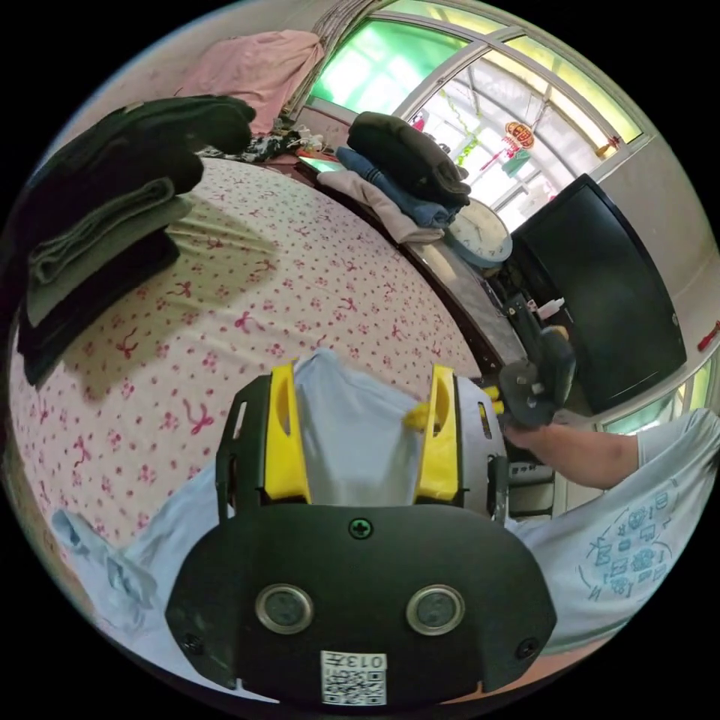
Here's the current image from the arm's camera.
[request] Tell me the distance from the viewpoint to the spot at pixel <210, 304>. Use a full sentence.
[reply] The camera sees the spot at pixel <210, 304> at a depth of 20.1cm.
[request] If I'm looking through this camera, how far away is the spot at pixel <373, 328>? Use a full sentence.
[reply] The spot at pixel <373, 328> appears at a camera distance of 31.8cm.
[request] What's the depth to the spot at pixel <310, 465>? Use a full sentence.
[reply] The spot at pixel <310, 465> appears at a camera distance of 19.4cm.
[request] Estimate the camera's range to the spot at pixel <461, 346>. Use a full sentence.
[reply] The camera sees the spot at pixel <461, 346> at a depth of 44.5cm.
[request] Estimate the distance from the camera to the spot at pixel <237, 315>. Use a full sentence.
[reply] The spot at pixel <237, 315> appears at a camera distance of 21.5cm.
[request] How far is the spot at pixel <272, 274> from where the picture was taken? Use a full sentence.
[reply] Along the camera's viewing axis, the spot at pixel <272, 274> is 26.2cm out.
